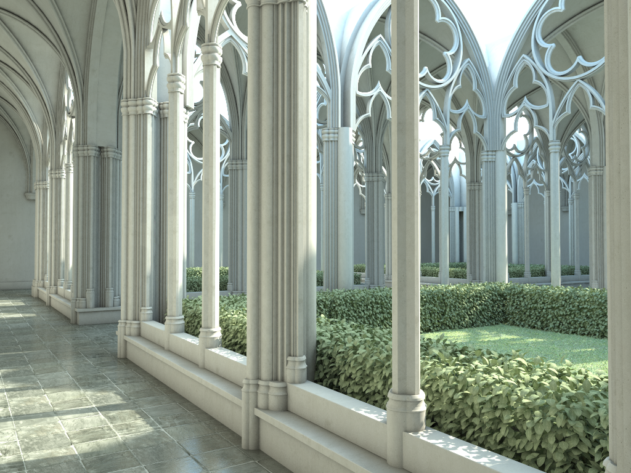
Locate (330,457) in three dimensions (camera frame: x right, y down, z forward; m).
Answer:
(0.10, 1.49, 3.67)

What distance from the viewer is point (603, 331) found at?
9891 mm

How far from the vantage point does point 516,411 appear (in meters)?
3.13

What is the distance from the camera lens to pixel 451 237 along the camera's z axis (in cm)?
3092

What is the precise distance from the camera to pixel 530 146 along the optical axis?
21463 mm

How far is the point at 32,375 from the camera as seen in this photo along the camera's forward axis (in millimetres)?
7323

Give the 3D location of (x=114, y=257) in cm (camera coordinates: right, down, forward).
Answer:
(-469, 48, 1278)

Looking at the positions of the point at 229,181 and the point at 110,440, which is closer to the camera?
the point at 110,440

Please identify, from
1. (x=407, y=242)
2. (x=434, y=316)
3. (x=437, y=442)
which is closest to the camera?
(x=437, y=442)

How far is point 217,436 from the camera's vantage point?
16.3ft

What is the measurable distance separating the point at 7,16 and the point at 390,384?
14750 mm

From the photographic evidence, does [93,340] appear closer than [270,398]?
No

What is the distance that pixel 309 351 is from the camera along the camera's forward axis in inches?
192

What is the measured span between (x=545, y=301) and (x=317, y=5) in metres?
7.34

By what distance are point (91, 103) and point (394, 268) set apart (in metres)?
11.1

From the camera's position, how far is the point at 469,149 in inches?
771

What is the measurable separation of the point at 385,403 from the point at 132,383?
407cm

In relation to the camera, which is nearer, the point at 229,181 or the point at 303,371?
the point at 303,371

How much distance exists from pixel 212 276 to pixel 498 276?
28.9 ft

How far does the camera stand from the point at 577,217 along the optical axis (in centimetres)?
2304

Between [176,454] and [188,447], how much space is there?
0.58 feet

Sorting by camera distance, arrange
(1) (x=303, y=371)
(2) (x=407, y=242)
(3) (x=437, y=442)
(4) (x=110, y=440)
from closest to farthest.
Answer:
(3) (x=437, y=442), (2) (x=407, y=242), (1) (x=303, y=371), (4) (x=110, y=440)

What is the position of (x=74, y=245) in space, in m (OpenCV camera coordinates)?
(-5.50, 0.20, 12.48)
